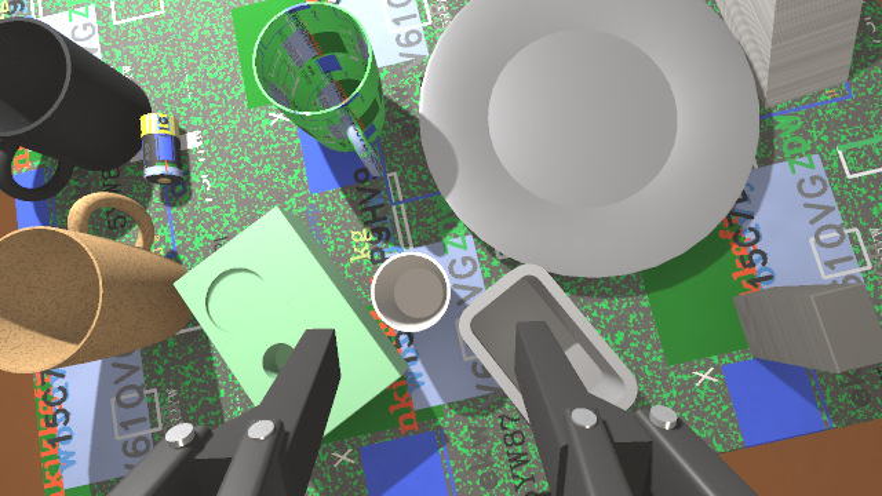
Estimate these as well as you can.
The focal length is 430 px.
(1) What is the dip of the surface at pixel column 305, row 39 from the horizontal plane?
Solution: 87°.
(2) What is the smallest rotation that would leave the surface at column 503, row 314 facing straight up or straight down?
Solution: 0°.
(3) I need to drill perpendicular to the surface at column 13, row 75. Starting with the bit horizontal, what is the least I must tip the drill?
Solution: 0°.
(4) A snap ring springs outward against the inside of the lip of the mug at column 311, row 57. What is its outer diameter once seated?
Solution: 0.07 m.
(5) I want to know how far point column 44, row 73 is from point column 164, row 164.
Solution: 0.12 m.
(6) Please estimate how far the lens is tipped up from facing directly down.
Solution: 8°.
